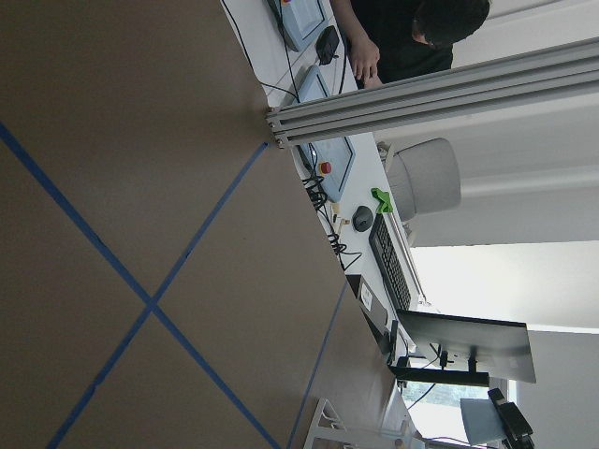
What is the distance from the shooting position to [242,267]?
655mm

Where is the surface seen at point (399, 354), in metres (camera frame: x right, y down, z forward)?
(0.355, 0.459, 1.558)

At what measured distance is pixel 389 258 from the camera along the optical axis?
1535mm

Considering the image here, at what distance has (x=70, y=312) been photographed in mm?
417

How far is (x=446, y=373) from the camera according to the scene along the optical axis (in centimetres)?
127.6

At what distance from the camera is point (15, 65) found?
386mm

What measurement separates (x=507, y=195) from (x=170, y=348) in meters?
2.415

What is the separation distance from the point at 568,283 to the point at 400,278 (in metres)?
1.368

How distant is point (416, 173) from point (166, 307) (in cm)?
193.9

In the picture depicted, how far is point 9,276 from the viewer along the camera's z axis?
0.371m

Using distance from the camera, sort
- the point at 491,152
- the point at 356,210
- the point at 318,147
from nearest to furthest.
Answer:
1. the point at 318,147
2. the point at 356,210
3. the point at 491,152

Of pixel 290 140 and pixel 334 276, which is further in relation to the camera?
pixel 334 276

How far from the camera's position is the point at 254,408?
658 millimetres

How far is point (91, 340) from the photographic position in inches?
17.07

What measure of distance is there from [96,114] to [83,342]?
23.4 cm

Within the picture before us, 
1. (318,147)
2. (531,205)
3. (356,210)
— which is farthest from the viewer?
(531,205)

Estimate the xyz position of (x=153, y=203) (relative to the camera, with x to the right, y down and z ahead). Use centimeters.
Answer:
(-17.3, -2.8, 51.6)

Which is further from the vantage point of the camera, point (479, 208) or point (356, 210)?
point (479, 208)

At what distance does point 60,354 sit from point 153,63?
343mm

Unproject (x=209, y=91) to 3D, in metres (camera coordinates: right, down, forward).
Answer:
(-0.128, -0.192, 0.614)

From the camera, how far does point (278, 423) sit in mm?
710

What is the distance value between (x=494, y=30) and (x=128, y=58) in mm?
2313

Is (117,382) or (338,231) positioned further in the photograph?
(338,231)
